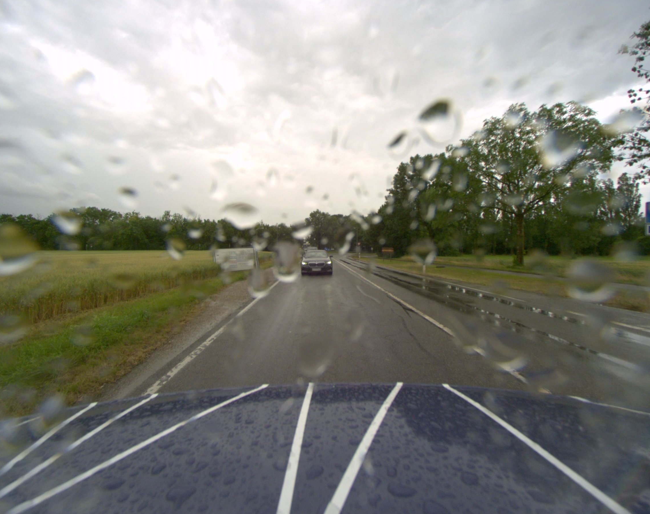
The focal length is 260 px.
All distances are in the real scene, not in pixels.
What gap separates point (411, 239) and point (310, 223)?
34.4 m

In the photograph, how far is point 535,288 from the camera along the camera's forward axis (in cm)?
1184

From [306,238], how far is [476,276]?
61509mm

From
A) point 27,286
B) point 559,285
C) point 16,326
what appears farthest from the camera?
point 559,285

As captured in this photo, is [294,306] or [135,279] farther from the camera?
[135,279]

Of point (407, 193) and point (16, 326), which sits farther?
point (407, 193)

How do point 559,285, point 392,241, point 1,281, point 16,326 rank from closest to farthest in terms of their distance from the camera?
point 16,326, point 1,281, point 559,285, point 392,241

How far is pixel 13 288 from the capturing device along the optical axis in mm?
6925

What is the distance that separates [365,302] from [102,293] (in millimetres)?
8404

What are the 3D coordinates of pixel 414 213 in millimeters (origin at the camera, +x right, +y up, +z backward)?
(11876, 5882, -35660)

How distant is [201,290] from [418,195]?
29.4 metres

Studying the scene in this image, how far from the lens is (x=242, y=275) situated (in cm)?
1708

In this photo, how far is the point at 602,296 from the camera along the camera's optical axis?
10.2m

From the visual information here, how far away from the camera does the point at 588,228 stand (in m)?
51.8

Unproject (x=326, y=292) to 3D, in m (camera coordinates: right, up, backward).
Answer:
(0.03, -1.32, -9.88)

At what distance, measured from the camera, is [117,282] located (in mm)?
8889

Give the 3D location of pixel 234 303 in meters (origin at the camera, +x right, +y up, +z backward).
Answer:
(-2.94, -1.50, -8.33)

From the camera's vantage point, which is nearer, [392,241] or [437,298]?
[437,298]

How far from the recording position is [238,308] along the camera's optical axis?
7595mm

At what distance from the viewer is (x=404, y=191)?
3713 centimetres

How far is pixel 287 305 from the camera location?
7735mm

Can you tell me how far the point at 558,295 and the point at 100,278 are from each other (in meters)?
16.9

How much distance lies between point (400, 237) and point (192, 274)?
3858 cm
